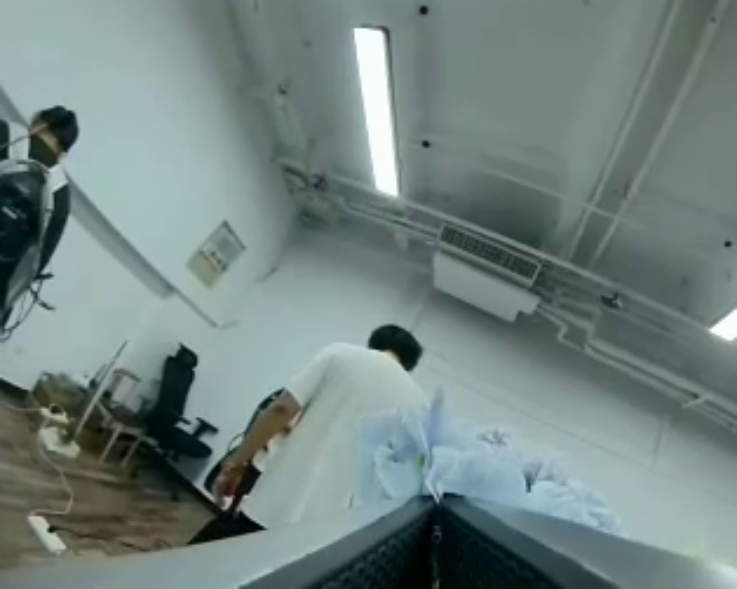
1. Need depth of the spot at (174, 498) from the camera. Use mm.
~2560 millimeters
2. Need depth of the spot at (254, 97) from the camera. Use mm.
~2890 millimeters
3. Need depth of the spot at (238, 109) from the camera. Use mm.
~2811 millimeters
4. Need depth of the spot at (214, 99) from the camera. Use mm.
~2602 millimeters
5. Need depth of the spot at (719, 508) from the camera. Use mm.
~1863 millimeters
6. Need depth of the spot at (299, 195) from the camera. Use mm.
~3813 millimeters
